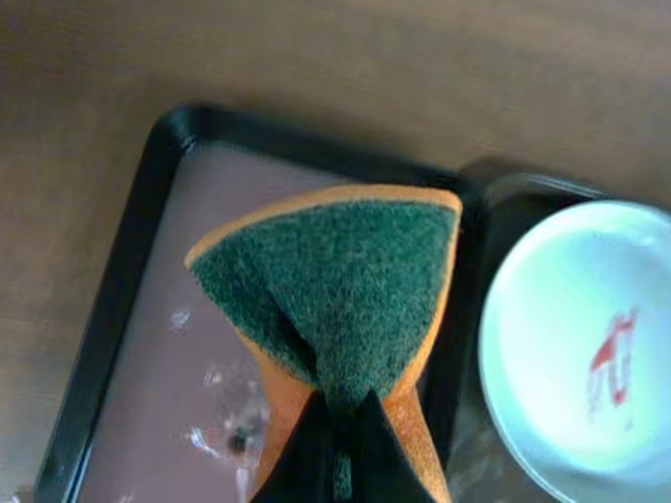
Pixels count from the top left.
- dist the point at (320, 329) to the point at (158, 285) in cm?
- approx. 19.9 cm
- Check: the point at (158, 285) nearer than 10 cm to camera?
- no
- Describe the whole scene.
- A folded cloth, green on one side and orange on the other, is pinched in dark gripper fingers at the bottom of the view. Behind it is a black-edged tray with a dull mauve-brown surface, and to the right is a pale round dish with a red mark on it. They rest on a brown, wood-like surface.
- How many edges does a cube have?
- A cube has 12 edges.
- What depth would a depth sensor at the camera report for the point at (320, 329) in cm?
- approx. 8.7 cm
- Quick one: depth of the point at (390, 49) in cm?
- approx. 30.9 cm
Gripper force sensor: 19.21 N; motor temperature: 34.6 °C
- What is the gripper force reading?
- 19.21 N
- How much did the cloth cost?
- The photo can't tell me that.
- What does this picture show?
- A gripper is holding a green and orange cloth above a dark-rimmed tray, with a pale round dish to the right.
